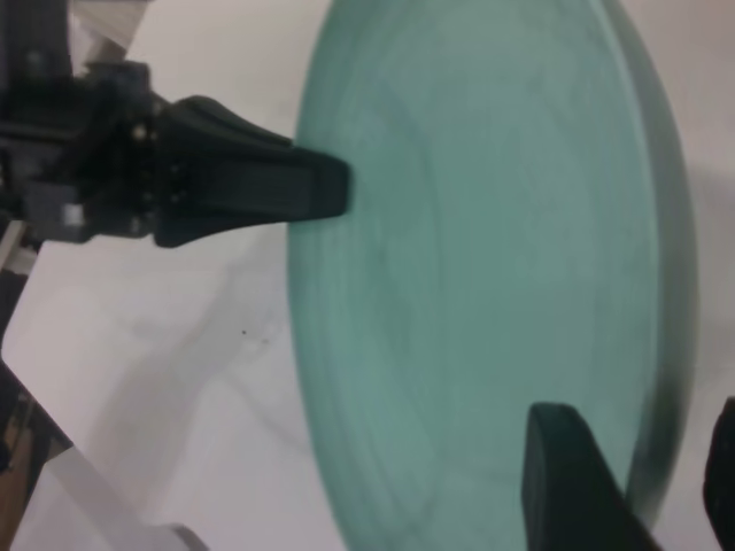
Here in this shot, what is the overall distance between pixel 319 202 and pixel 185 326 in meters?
0.323

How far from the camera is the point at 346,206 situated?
306 millimetres

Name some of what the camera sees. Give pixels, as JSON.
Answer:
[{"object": "plate", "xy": [482, 264]}]

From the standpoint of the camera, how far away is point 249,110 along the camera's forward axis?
2.057ft

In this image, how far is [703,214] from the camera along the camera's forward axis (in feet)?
1.053

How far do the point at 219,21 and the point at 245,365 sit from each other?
0.401 metres

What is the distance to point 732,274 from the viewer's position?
30.3cm

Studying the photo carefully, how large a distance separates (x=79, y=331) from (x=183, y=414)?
0.770 feet

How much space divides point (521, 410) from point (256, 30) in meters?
0.552

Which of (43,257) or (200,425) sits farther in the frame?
(43,257)

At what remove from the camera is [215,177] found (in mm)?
297

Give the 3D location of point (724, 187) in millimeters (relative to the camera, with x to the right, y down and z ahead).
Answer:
(164, -42, 318)

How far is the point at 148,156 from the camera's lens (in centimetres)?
29.4

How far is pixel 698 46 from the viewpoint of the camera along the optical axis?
35.2 centimetres

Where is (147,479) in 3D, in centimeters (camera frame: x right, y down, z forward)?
(-16.7, 15.5, 54.9)

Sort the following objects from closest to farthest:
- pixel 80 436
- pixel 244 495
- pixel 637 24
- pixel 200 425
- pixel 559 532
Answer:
pixel 559 532 → pixel 637 24 → pixel 244 495 → pixel 200 425 → pixel 80 436

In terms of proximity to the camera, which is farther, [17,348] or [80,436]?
[17,348]

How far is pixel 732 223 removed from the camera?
0.310m
